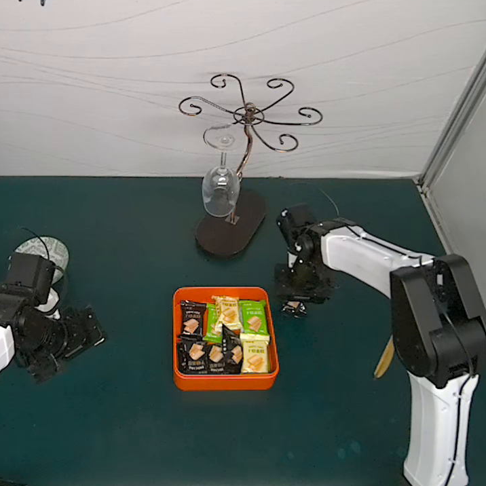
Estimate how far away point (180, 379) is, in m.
0.865
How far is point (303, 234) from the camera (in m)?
0.797
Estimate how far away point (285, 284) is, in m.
0.930
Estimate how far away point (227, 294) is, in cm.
99.3
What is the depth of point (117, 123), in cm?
114.7
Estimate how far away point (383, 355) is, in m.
0.941
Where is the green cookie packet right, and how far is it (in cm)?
(252, 313), 96.7 cm
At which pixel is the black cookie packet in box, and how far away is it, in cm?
(193, 353), 90.7 cm
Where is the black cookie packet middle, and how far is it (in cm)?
(231, 339), 92.1 cm
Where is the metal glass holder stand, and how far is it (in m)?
(252, 207), 1.112 m
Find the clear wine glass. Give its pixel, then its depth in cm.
(218, 191), 94.7 cm
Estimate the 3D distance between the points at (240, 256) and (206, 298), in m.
0.159
